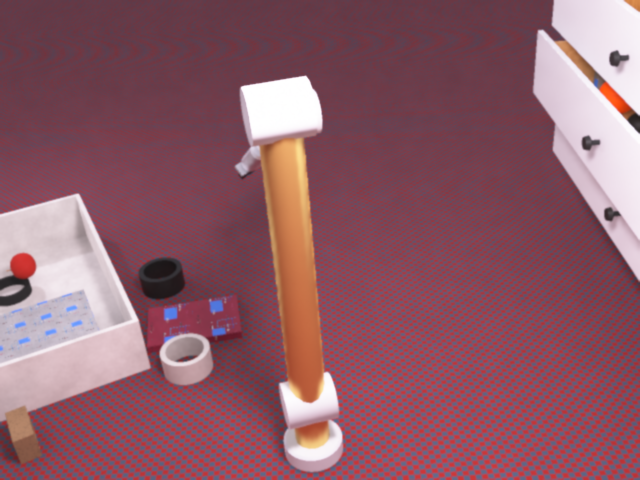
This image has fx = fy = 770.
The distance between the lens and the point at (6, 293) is 1.79 m.
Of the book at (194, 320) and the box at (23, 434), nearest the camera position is the box.
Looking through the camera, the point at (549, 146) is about 2.22 m away.
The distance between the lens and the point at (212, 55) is 3.15 m.
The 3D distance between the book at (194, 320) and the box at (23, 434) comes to 0.42 m.
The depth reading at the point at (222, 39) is 3.32 m.
